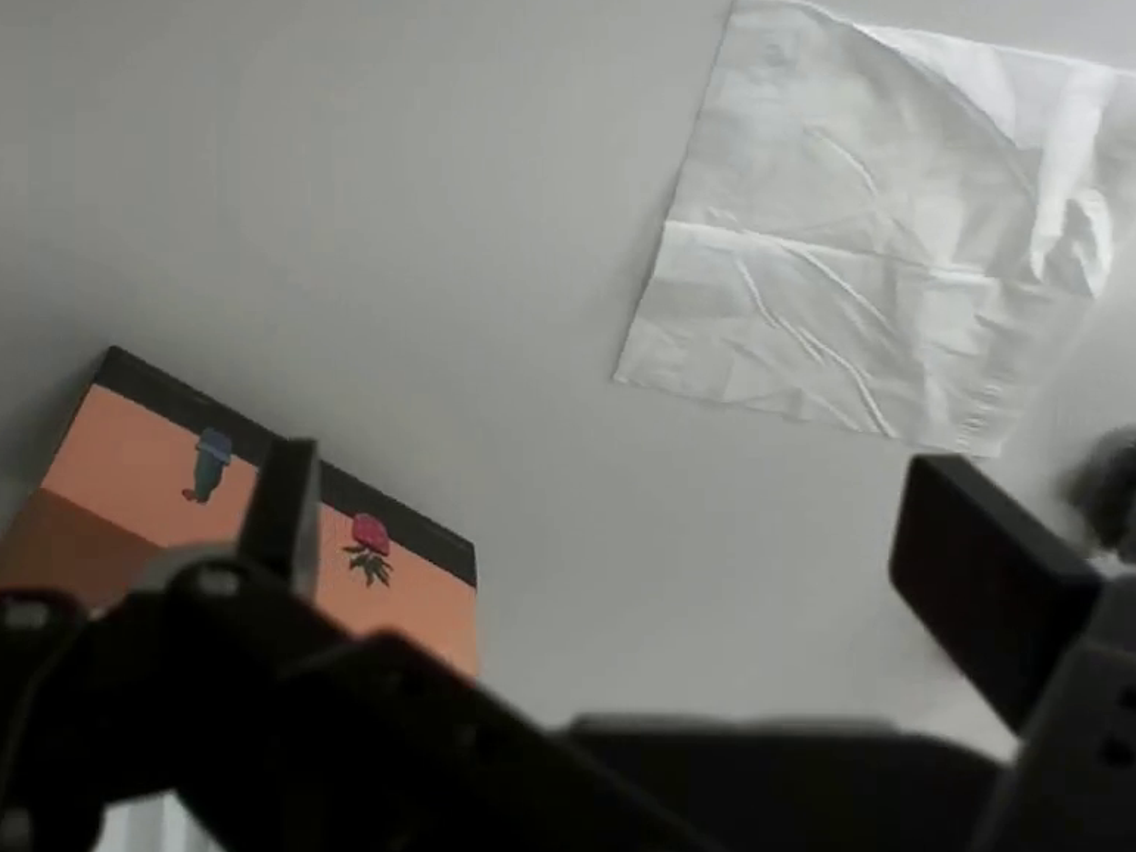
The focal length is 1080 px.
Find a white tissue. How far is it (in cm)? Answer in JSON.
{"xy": [926, 171], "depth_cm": 50.3}
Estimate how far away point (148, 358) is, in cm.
56.9
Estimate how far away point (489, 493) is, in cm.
61.1
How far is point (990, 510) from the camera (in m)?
0.138
